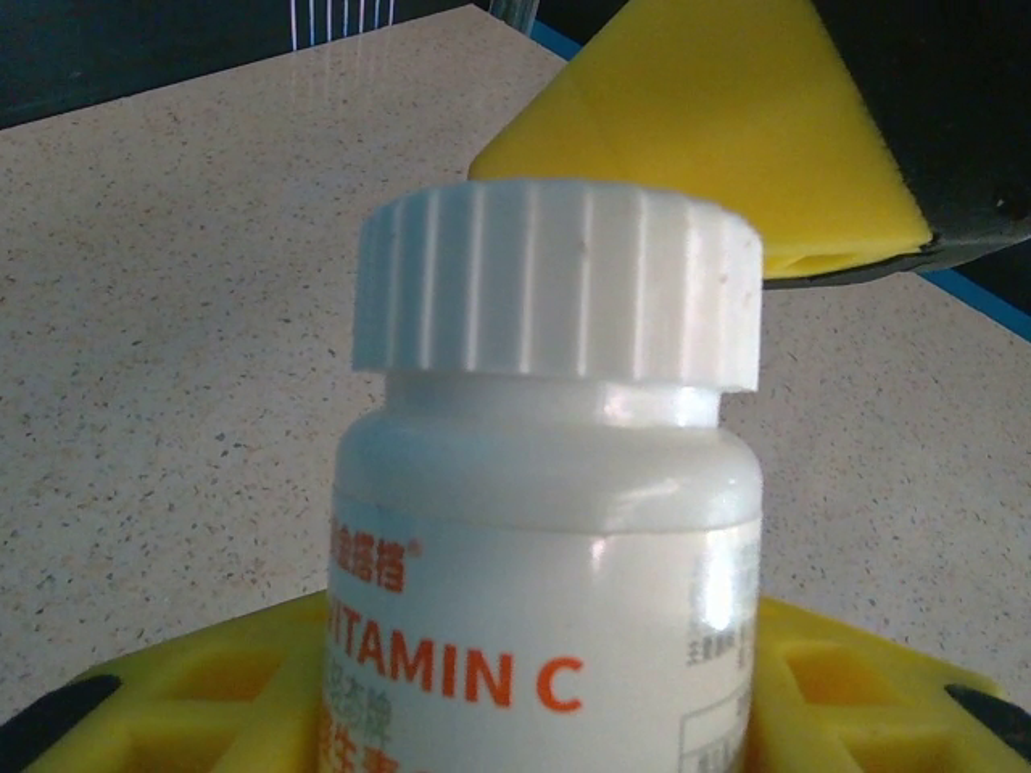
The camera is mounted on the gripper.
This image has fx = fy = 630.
real length of the ribbed white cap at (558, 282)? -> 1.4 in.
Please give distance of the white bottle at (546, 546) from the ribbed white cap at (558, 282). -> 0.8 in.
Not the length, the width: how wide is the ribbed white cap at (558, 282)? -> 0.6 in.
How far is the white bottle at (546, 546) from where the picture was taken? -> 1.7 in.
